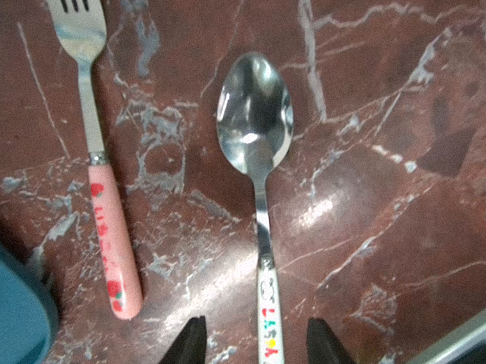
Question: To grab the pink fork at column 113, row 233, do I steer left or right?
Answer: left

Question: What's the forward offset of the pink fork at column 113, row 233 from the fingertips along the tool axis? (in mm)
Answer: ~40 mm

